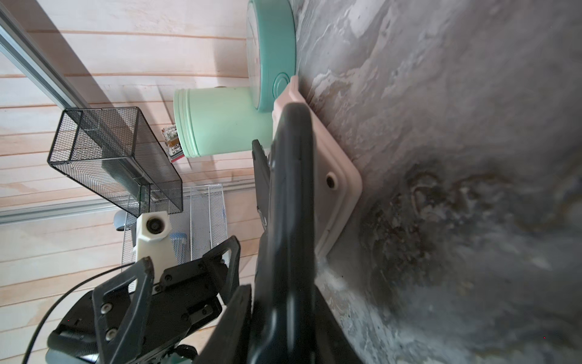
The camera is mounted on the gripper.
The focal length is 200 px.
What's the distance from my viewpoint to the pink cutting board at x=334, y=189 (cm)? 13.8
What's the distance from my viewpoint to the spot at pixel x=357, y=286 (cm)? 15.6
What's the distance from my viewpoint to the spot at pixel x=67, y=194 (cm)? 71.2
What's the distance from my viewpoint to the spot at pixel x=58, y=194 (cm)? 70.2
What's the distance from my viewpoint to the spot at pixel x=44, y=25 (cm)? 31.6
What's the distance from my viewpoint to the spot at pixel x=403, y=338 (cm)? 11.4
